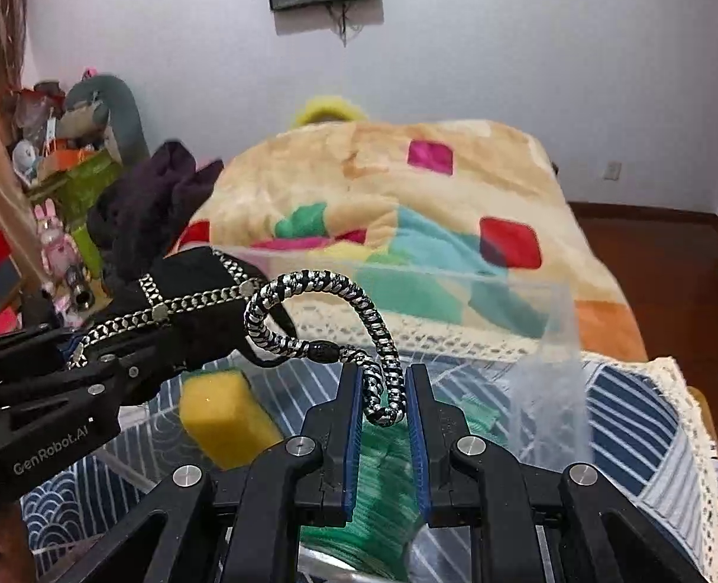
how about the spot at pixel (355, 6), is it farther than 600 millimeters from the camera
Yes

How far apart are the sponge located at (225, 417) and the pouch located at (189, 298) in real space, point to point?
About 61 millimeters

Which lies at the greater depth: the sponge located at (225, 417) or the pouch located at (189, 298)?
The pouch

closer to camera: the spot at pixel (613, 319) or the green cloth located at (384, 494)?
The green cloth located at (384, 494)

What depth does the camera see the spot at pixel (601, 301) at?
About 360 millimeters

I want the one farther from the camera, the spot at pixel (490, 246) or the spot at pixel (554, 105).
The spot at pixel (554, 105)

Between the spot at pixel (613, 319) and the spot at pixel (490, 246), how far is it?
About 185 millimeters

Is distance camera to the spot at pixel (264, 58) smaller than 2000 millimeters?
Yes

